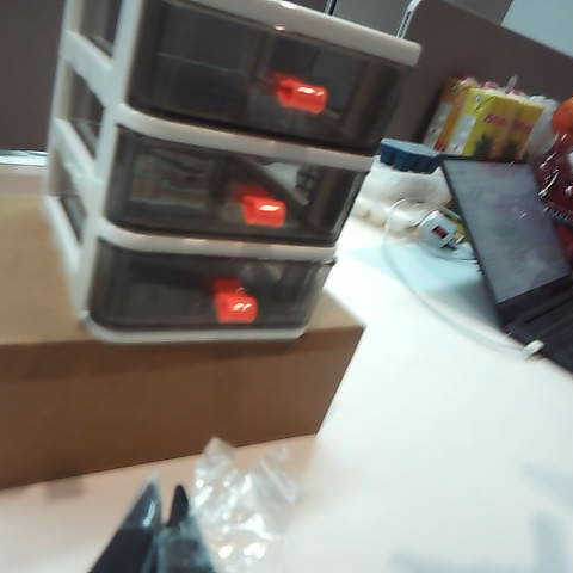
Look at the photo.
(1) Tell me the sideways distance I'd have to cover to line up with the box seen at (48,402).
1: left: 7 cm 2: right: 7 cm
Solution: 1: left: 7 cm
(2) How far must I translate sideways so my jaws align with the bottom drawer seen at (143,291)?
1: left: 3 cm 2: right: 3 cm
Solution: 1: left: 3 cm
(3) What is the forward (approach-axis) distance from the jaw tips to the box seen at (48,402)?
1: 25 cm 2: 14 cm 3: 46 cm
Solution: 2: 14 cm
(4) What's the approach-axis offset to the bottom drawer seen at (143,291) from the fingertips?
1: 34 cm 2: 16 cm
Solution: 2: 16 cm
